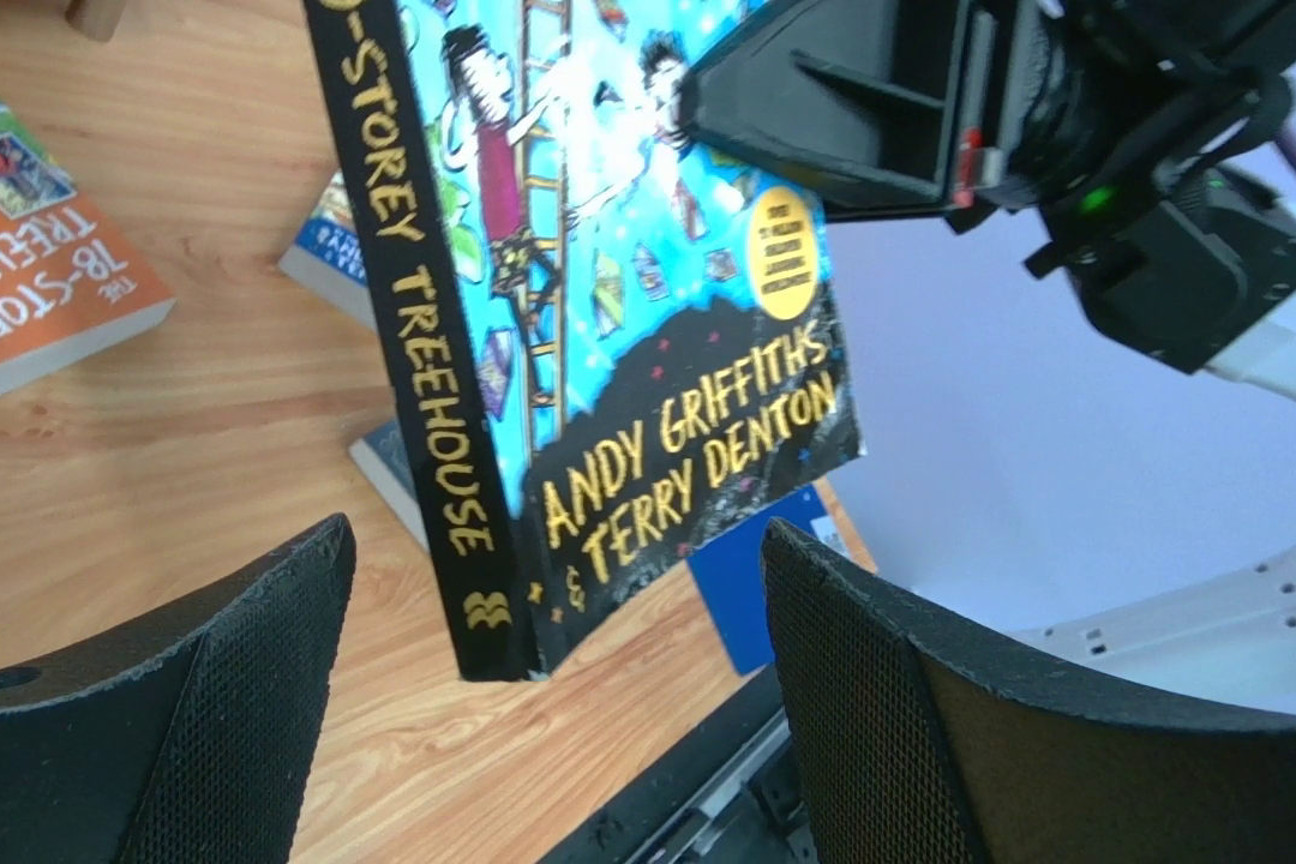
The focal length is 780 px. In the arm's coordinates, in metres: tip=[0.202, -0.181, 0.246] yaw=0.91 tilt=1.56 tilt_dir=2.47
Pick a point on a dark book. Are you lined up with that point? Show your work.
Dark book: pixel (599, 262)
Where the gripper would land if it went straight down: (555, 538)
Gap right in the image ~ -0.016 m (measured parallel to the ground, though from here the point appears right of the landing spot)
Gap up in the image ~ 0.038 m
Image right, in the arm's axes = (cos(yaw), sin(yaw)) = (cos(0.91), sin(0.91)) = (0.614, 0.790)
Image up, in the arm's axes = (-sin(yaw), cos(yaw)) = (-0.790, 0.614)
Move = gap right * image right + gap up * image up = -0.016 * (0.614, 0.790) + 0.038 * (-0.790, 0.614) = (-0.040, 0.011) m
New position = tip + move = (0.202, -0.181) + (-0.040, 0.011) = (0.162, -0.170) m
Distance to move = sqrt((-0.040)**2 + 0.011**2) = 0.041 m
Lined up (within 0.02 m)? 0.041 >= 0.02, so no
